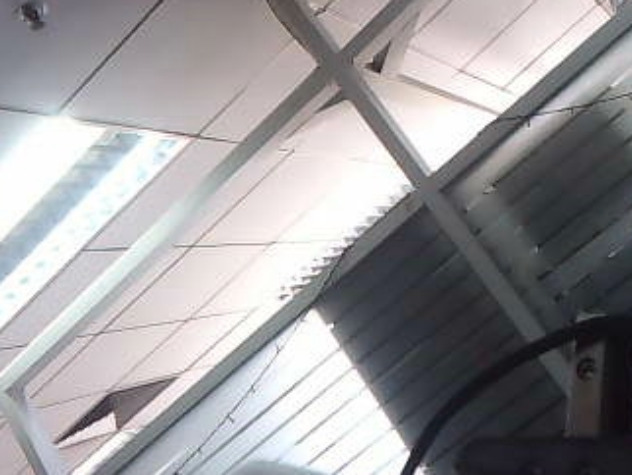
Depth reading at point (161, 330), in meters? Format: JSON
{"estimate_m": 3.51}

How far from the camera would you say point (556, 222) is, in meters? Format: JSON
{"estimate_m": 1.88}

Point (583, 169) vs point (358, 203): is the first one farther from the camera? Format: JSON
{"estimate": false}

